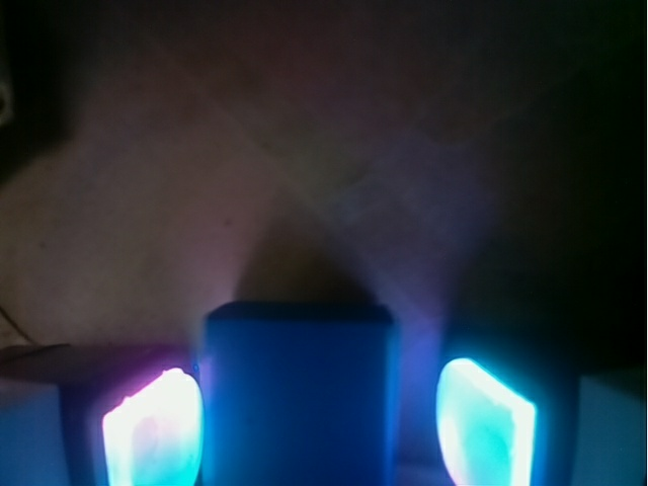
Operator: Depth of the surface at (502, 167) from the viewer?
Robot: The surface at (502, 167) sits about 6.7 centimeters away.
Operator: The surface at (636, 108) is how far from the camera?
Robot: 6.1 centimeters or so.
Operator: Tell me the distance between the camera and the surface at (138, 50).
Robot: The camera is 6.6 centimeters from the surface at (138, 50).
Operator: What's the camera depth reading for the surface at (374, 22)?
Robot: Estimated at 6.1 centimeters.
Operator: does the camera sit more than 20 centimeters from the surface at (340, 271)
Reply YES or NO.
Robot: NO
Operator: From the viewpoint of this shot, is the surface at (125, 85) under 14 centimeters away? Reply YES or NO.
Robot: YES
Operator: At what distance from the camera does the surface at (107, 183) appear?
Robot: About 7.5 centimeters from the camera.
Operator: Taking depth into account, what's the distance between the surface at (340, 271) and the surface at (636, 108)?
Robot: ~7.2 centimeters
